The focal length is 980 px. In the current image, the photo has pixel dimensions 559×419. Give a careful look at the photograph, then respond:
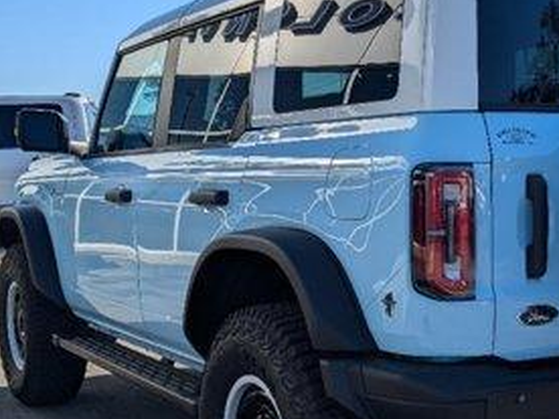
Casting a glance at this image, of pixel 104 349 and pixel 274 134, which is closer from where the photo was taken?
pixel 274 134

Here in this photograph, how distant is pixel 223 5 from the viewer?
4.10 m

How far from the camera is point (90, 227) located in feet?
16.5

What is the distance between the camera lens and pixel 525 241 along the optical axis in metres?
2.65

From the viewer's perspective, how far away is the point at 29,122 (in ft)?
17.6

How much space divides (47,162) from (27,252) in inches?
24.7

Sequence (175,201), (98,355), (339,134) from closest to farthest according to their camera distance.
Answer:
1. (339,134)
2. (175,201)
3. (98,355)

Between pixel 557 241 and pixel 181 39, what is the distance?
2.33 m

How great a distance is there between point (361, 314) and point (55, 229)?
10.2 feet

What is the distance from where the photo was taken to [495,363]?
2655mm

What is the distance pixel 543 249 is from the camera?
265 cm

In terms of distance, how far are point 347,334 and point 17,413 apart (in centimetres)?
353

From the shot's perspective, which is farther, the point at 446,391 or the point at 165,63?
the point at 165,63

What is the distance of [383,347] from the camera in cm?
276

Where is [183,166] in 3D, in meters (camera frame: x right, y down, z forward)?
(-0.37, -0.17, 4.02)

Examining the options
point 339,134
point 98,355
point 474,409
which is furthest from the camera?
point 98,355

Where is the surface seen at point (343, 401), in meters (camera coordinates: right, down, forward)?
(0.18, 0.55, 2.78)

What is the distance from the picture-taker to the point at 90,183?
16.5 ft

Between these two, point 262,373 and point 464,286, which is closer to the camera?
point 464,286

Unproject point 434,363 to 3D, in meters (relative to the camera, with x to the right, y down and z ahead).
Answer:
(0.42, 0.42, 2.66)

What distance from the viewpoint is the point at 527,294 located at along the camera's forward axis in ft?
8.70

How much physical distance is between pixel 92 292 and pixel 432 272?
9.22 ft

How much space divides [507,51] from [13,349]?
417 cm
